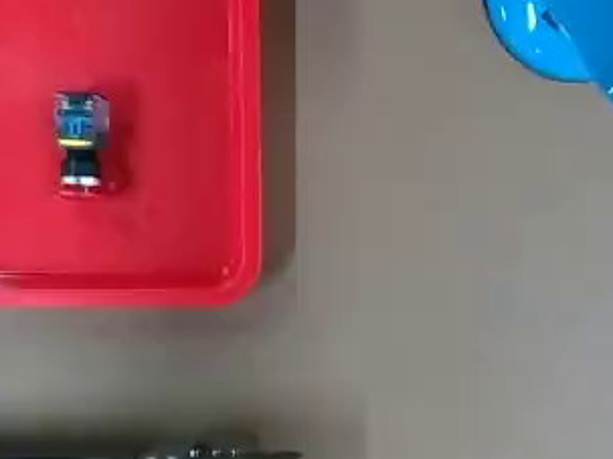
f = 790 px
(1) Camera distance of the spot at pixel (x=535, y=43) in millimeters?
Solution: 583
(2) please estimate depth for the spot at pixel (x=363, y=445)
In millimeters, please.
Solution: 599
(3) How far off is the spot at pixel (x=177, y=326) from whoever took this picture in millimeters?
Solution: 603
(4) Please tell me the depth of the spot at pixel (x=342, y=371) as seen from the camera. In millimeters, please.
Solution: 599
(5) Guess how far the spot at pixel (x=391, y=122) is from the lens. In millimeters, please.
Solution: 599
(6) Looking at this photo, what's the depth of the spot at pixel (x=423, y=9) in millimeters?
Solution: 598
(7) What's the depth to the spot at pixel (x=593, y=344) in millimeters?
Solution: 594
